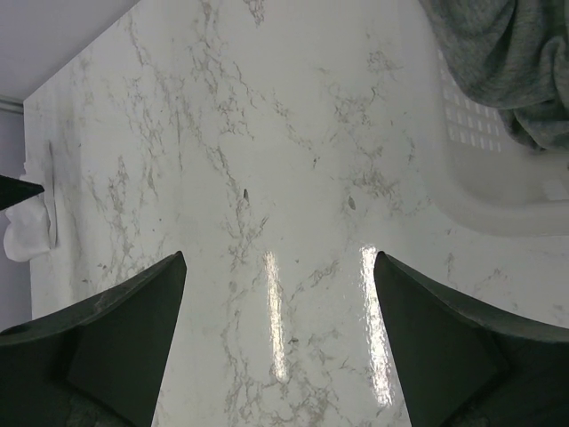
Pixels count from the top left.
(1) Is it the basket at (498, 200) or the spot at (53, 187) that's closer to the camera?
Solution: The basket at (498, 200)
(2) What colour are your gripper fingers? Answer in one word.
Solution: Black
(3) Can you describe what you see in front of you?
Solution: I'm looking down at a pale, marbled surface with two bright streaks of reflected light on it. In the upper right is a white plastic basket with dark grey-green fabric in it, and a white item is partly visible at the left edge. My two dark gripper fingers show at the bottom of the view.
(4) From the camera, how far is the spot at (481, 16) in inches?
Solution: ~6.4 inches
(5) Which of the point at (498, 62) and the spot at (516, 172) is the camera farther from?
Solution: The spot at (516, 172)
